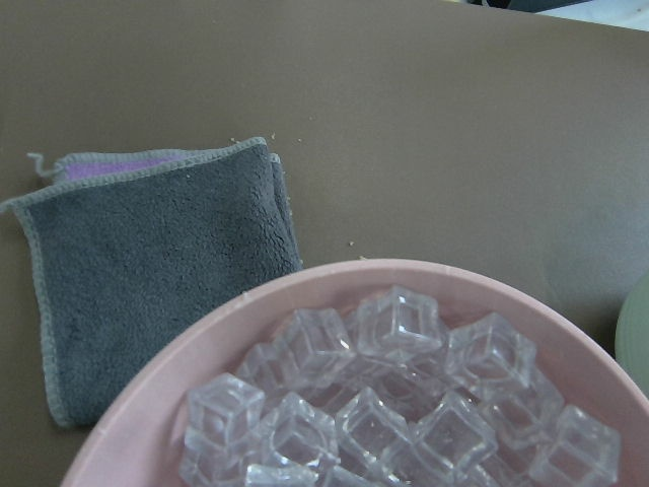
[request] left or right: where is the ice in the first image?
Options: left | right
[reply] right
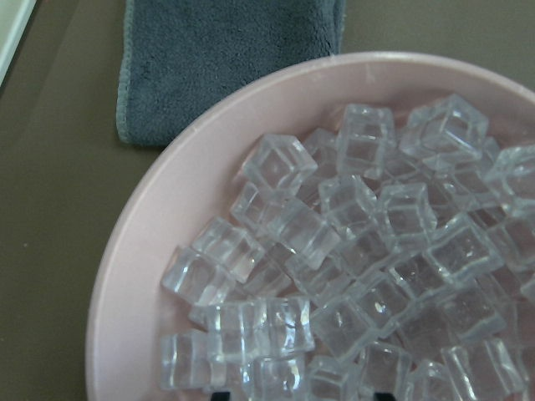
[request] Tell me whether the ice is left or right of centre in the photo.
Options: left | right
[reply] right
